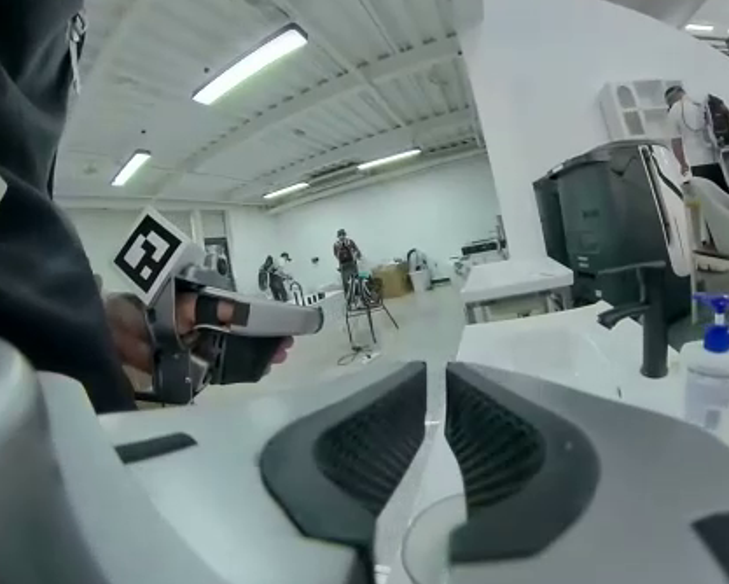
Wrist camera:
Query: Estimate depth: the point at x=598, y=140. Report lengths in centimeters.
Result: 157.1 centimeters
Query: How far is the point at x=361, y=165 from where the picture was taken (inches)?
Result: 167.7 inches
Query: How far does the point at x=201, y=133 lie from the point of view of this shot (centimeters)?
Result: 297.4 centimeters
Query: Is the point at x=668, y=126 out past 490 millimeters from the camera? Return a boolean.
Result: true
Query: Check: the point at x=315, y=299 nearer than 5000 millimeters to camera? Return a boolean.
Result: true
